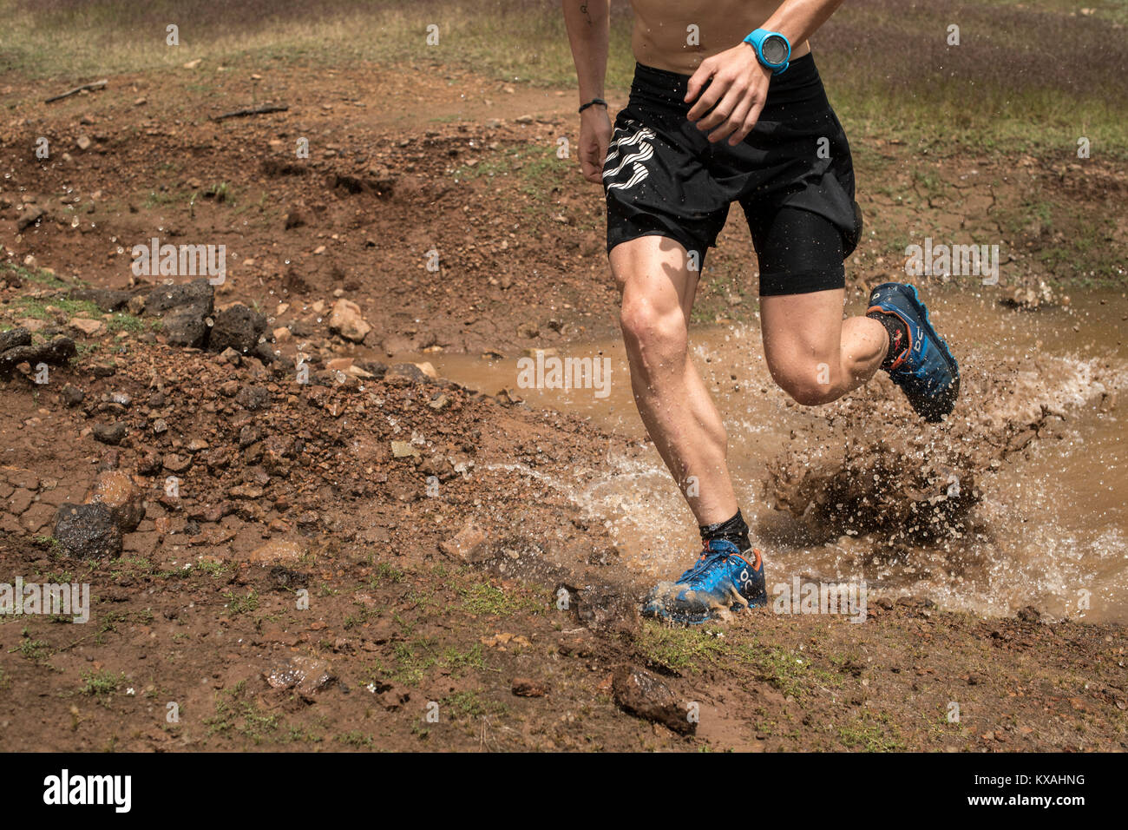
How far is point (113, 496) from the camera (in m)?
3.236
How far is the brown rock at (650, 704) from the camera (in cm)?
232.8
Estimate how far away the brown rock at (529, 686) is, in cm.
238.3
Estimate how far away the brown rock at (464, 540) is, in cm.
338.1
